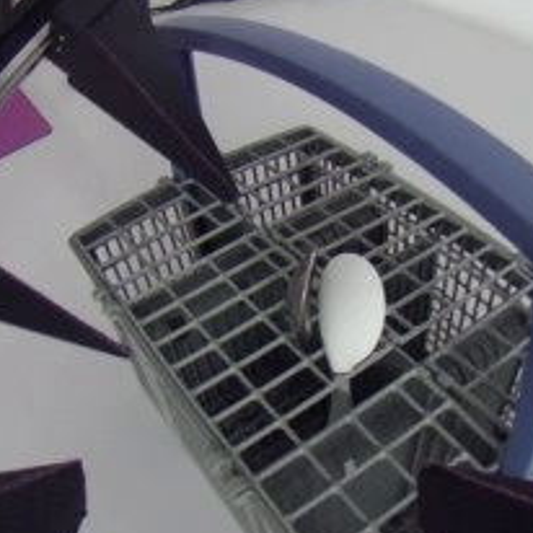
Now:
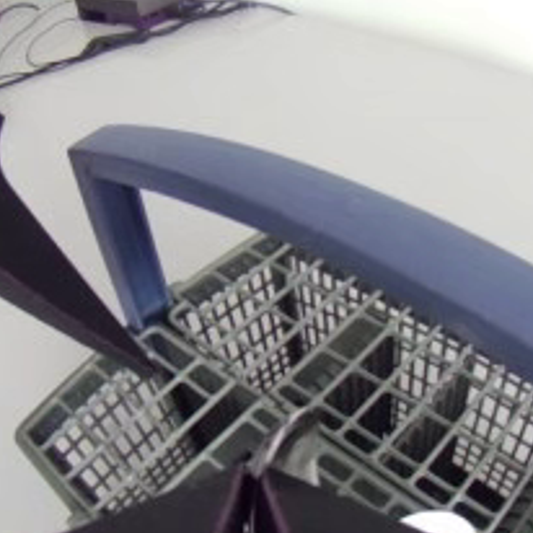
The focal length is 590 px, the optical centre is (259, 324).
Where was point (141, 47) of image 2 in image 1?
[228, 5]
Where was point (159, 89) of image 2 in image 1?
hidden
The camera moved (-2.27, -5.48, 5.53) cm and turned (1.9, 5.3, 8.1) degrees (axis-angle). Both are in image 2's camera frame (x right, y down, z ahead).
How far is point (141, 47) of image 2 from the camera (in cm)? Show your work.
In image 1: (228, 5)
Lens distortion: too large to triangulate
Estimated depth ~ 81.1 cm
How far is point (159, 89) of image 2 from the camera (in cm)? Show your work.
In image 1: hidden, so can't triangulate
Estimated depth ~ 68.3 cm
